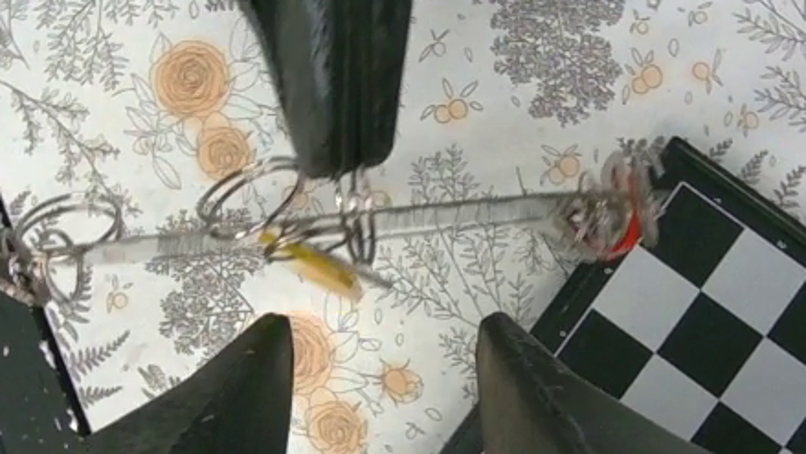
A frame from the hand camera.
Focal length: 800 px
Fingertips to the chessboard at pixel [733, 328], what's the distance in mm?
265
